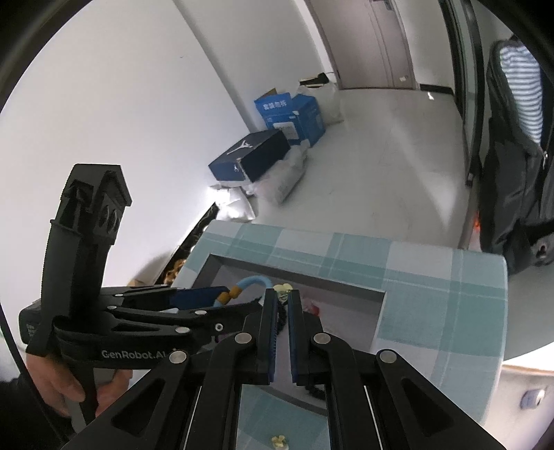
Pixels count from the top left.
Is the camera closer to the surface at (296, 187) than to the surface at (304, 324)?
no
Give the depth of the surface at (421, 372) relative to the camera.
5.2 inches
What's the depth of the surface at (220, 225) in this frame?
13.9 inches
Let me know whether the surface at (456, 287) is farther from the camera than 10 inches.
no
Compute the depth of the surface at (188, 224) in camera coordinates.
40.3 inches
